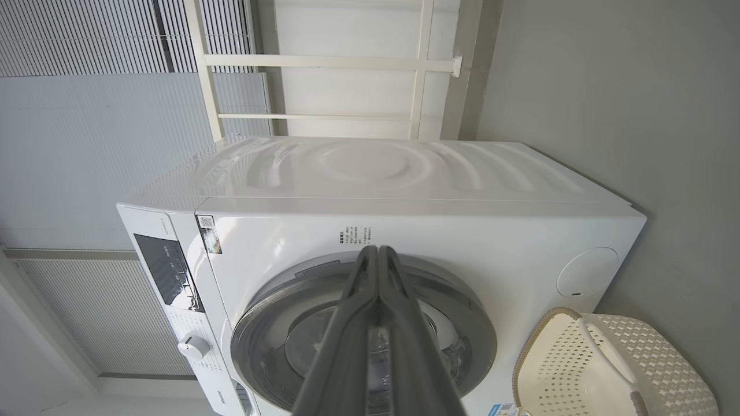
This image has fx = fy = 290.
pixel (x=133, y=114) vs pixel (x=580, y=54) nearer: pixel (x=580, y=54)
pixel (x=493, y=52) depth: 84.0 cm
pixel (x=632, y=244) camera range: 42.5 cm
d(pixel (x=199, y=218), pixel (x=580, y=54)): 72.5 cm
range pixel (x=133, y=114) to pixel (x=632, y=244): 149.8 cm
